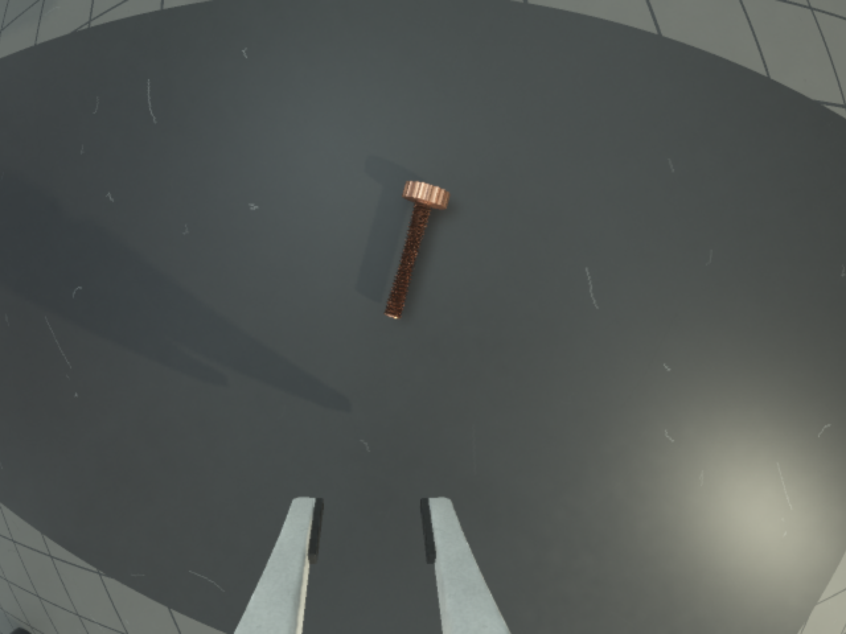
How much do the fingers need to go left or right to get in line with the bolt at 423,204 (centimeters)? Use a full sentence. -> The lateral move that lines the hand up with the bolt at 423,204 is 1.6 cm to the right.
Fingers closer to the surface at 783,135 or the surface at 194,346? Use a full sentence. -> The jaws are nearer to one of the surface at 194,346 and the surface at 783,135, namely the surface at 194,346.
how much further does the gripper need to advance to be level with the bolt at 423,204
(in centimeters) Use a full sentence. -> Looking down the gripper's axis, the fingertips are behind the bolt at 423,204 by 4.1 cm.
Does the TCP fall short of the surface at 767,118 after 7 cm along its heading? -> no
